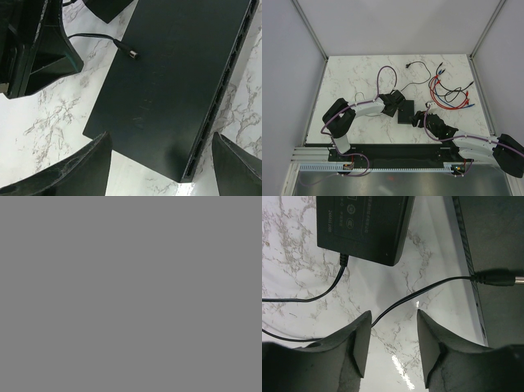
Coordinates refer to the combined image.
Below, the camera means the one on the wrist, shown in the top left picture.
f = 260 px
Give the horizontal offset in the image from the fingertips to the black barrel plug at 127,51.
Should be 1.1 in left.
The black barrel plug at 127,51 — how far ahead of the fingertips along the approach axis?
That'd be 3.8 in.
